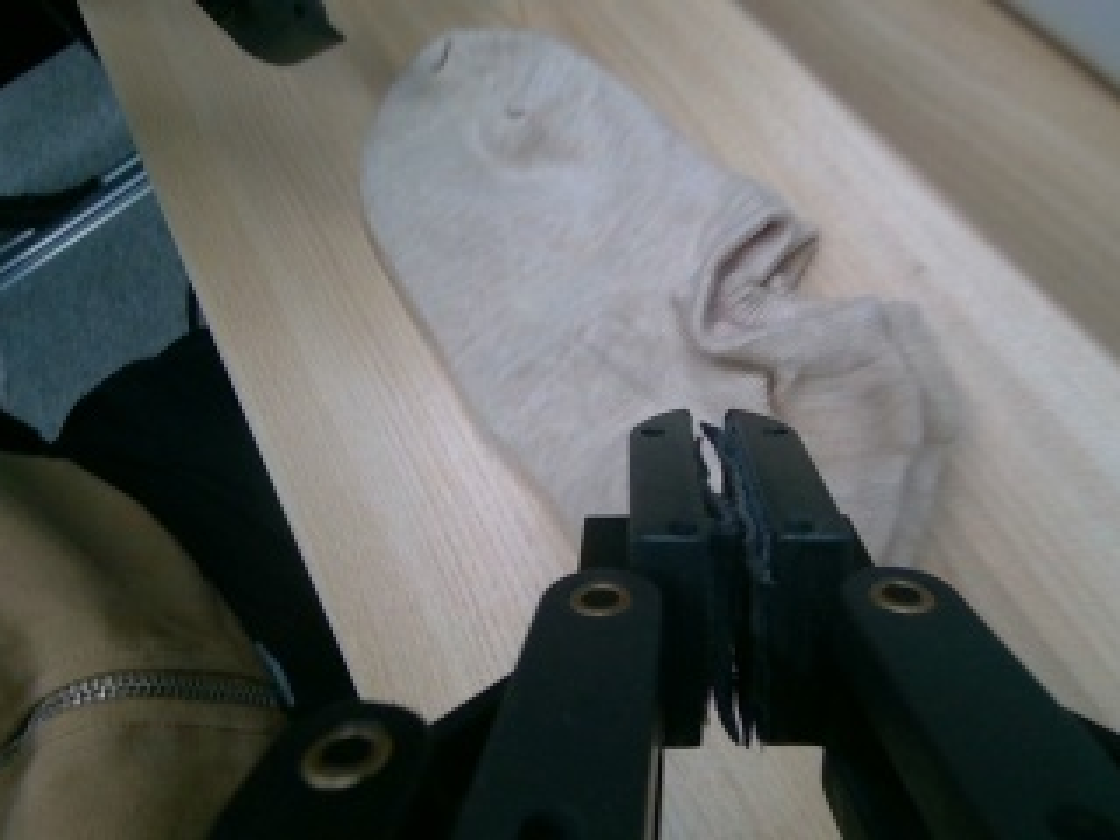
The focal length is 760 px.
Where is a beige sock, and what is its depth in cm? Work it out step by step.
Location: (596, 260)
Endpoints: (528, 472), (762, 188)
Span in the image = √((762 − 528)² + (472 − 188)²) = 368 px
Physical span ≈ 9.0 cm
Depth = focal length × physical span ÷ span in the image = 760 × 9.0 ÷ 368 = 18.6 cm
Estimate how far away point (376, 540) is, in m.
0.18
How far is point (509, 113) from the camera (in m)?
0.22
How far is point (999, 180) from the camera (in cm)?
17.6
